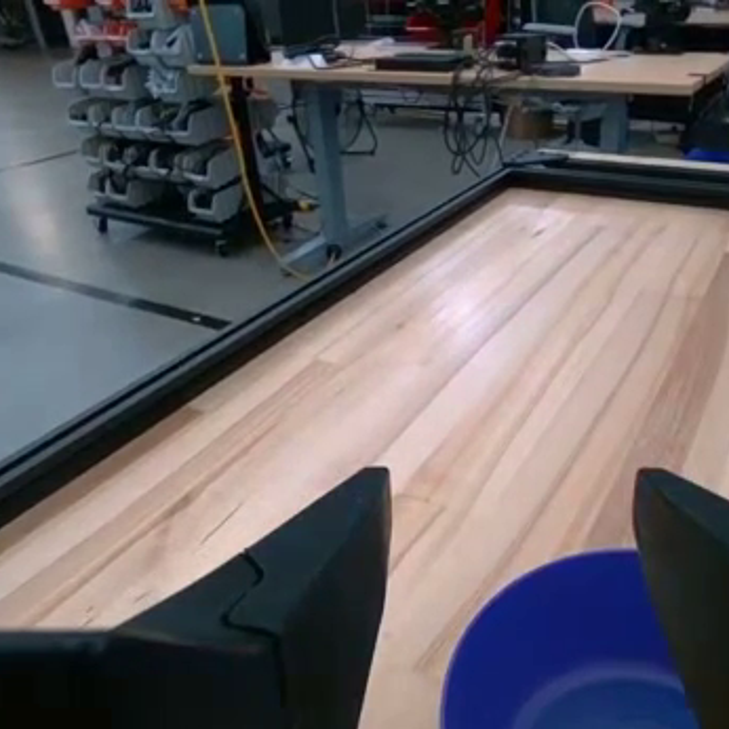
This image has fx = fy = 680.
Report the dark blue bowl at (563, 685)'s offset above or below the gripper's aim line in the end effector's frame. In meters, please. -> Down by 0.121 m.
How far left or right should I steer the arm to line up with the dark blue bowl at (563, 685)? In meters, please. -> Right by 0.027 m.
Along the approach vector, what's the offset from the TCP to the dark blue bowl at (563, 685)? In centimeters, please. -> Around 8.8 cm.
